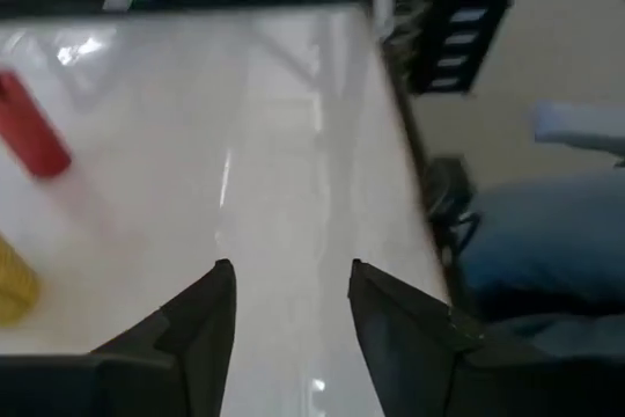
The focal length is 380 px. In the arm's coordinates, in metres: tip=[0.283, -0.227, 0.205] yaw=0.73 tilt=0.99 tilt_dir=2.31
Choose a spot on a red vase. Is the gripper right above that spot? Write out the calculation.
Red vase: pixel (0, 99)
Spot straight below the gripper: (278, 408)
Offset right in the picture: about -0.277 m
Offset up in the picture: about 0.265 m
Picture right, in the arm's axes = (cos(yaw), sin(yaw)) = (cos(0.73), sin(0.73)) = (0.745, 0.667)
Picture up, in the arm's axes = (-sin(yaw), cos(yaw)) = (-0.667, 0.745)
Move = offset right * picture right + offset up * picture up = -0.277 * (0.745, 0.667) + 0.265 * (-0.667, 0.745) = (-0.383, 0.013) m
Target = tip + move = (0.283, -0.227) + (-0.383, 0.013) = (-0.100, -0.214) m
Length of the move = sqrt((-0.383)^2 + 0.013^2) = 0.383 m
Lined up (within 0.02 m)? 0.383 >= 0.02, so no
